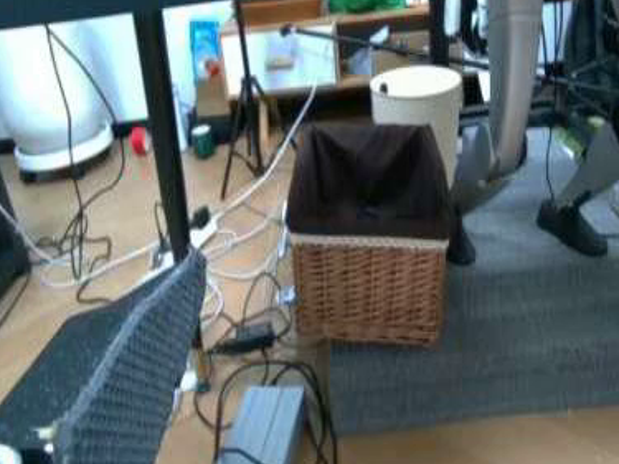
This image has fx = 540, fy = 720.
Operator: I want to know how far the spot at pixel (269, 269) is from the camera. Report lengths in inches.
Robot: 64.1
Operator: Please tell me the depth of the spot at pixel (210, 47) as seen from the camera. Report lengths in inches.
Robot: 97.4
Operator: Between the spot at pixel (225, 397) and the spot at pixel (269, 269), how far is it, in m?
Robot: 0.443
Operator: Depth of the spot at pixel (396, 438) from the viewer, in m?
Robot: 1.061
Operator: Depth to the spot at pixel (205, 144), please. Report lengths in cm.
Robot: 243.2
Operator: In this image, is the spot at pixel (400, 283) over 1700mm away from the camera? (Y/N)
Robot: N
